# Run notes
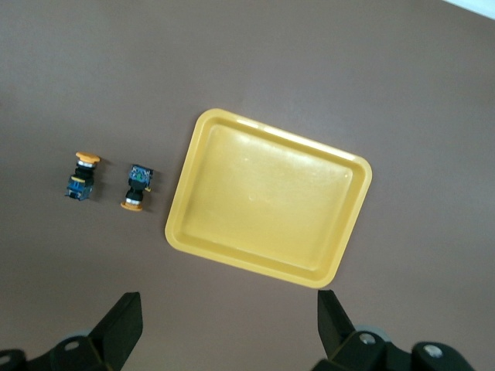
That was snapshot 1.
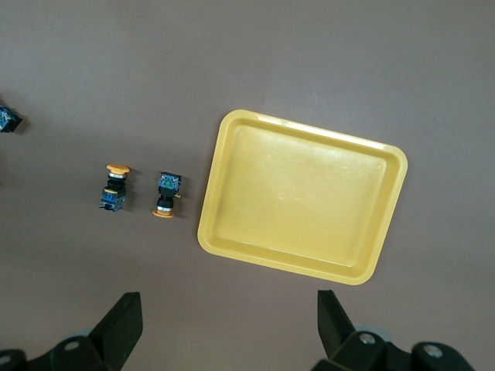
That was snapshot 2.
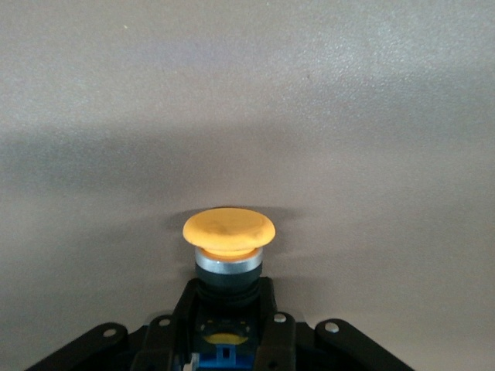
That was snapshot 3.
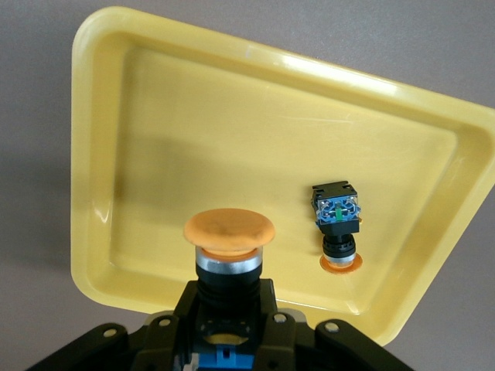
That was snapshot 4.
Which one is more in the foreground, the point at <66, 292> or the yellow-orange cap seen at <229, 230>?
The yellow-orange cap seen at <229, 230>.
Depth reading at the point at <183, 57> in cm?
22.7 centimeters.
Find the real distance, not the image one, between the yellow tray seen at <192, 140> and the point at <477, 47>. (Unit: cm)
23.2 centimeters.
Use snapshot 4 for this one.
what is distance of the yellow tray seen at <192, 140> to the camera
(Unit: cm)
25.5 centimeters.
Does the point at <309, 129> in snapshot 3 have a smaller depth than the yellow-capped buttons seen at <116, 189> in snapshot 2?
Yes.
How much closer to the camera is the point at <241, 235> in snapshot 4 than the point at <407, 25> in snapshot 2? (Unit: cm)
38.7 centimeters.
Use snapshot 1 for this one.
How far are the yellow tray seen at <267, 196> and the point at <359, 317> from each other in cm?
32.3 centimeters.
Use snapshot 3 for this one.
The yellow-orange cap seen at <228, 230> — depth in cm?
12.5 centimeters.
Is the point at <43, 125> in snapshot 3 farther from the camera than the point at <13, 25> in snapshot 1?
No.
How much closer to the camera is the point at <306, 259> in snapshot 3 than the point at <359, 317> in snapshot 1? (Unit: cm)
46.5 centimeters.
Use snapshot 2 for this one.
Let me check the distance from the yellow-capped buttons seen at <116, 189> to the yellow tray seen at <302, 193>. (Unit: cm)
33.5 centimeters.
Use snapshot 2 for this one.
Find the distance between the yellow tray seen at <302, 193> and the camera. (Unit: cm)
55.5 centimeters.
